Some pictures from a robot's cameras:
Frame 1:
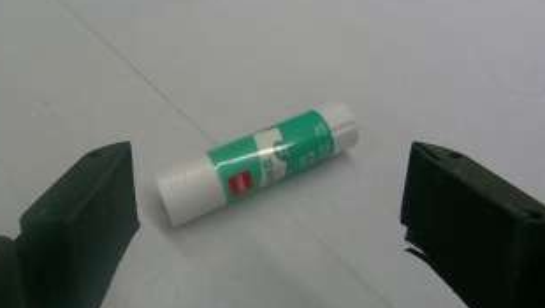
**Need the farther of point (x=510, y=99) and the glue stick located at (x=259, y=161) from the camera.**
Point (x=510, y=99).

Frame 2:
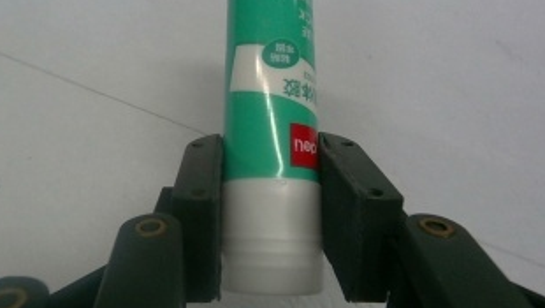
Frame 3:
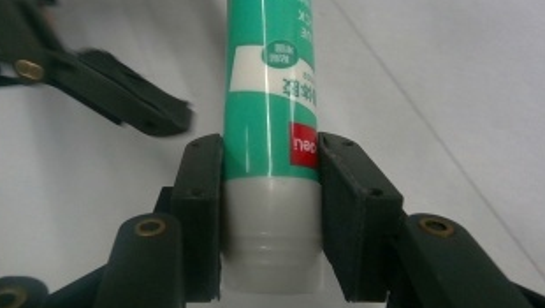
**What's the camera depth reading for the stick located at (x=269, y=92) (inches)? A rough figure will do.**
3 in.

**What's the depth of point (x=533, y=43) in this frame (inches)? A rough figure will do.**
6 in.

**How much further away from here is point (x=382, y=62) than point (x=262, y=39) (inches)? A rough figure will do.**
3 in.

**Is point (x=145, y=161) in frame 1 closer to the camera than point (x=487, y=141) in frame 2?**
Nope.

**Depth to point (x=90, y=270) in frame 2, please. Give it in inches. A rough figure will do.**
6 in.

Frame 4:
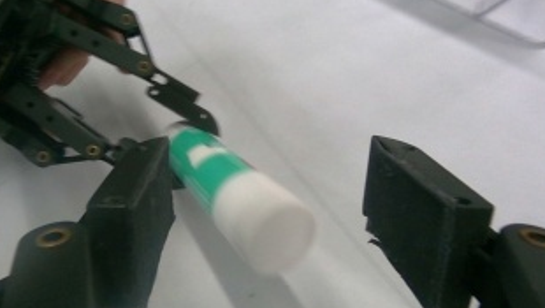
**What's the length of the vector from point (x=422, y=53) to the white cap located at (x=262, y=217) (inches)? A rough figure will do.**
7 in.

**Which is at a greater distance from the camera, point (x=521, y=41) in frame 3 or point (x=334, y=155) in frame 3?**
Point (x=521, y=41) in frame 3.

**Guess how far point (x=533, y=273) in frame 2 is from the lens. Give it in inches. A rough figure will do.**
6 in.

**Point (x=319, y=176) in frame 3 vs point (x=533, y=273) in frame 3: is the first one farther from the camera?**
Nope.

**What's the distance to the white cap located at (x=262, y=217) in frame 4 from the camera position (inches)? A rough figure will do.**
5 in.

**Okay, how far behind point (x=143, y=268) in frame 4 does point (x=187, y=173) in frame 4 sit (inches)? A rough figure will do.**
3 in.

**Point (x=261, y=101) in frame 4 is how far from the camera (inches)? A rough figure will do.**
10 in.

